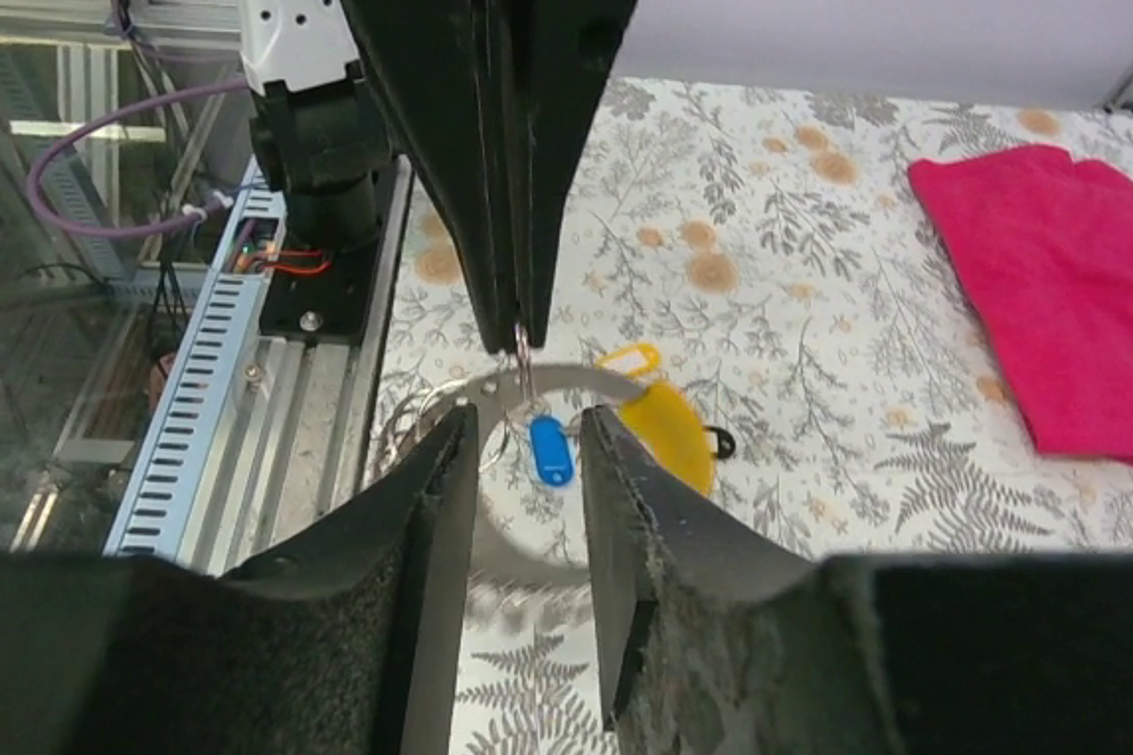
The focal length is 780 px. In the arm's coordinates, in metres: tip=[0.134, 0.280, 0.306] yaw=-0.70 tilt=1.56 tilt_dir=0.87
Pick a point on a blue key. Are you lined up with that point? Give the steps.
Blue key: at (548, 435)
Spot straight below the gripper: (494, 744)
Gap right in the image: about 0.028 m
Gap up in the image: about 0.174 m
Image right, in the arm's axes = (cos(yaw), sin(yaw)) = (cos(-0.70), sin(-0.70)) = (0.765, -0.644)
Image up, in the arm's axes = (-sin(yaw), cos(yaw)) = (0.644, 0.765)
Move = gap right * image right + gap up * image up = 0.028 * (0.765, -0.644) + 0.174 * (0.644, 0.765) = (0.133, 0.115) m
Goal = tip + move = (0.134, 0.280) + (0.133, 0.115) = (0.267, 0.395) m
Distance to move = sqrt(0.133^2 + 0.115^2) = 0.176 m
Lined up (within 0.02 m)? 0.176 >= 0.02, so no
